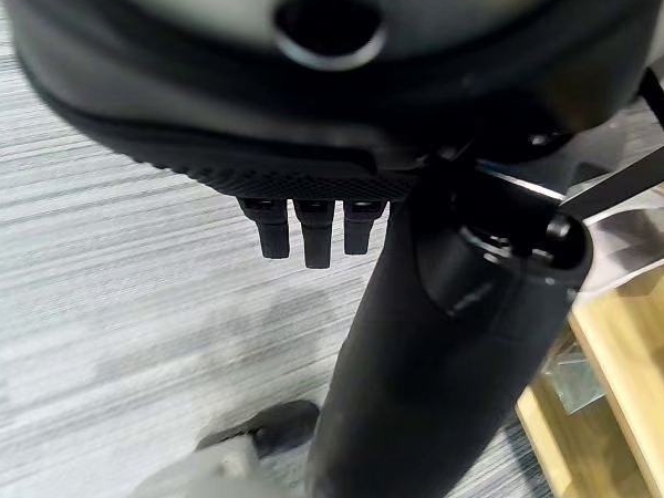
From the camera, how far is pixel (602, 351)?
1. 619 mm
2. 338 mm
2
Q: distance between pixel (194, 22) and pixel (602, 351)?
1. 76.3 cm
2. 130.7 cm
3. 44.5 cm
3
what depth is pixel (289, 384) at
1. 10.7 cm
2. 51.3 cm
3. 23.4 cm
2
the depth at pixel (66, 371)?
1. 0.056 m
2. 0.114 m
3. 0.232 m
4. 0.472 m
4
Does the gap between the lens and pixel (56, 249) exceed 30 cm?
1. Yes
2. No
1
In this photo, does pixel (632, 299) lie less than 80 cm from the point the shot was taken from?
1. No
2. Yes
2
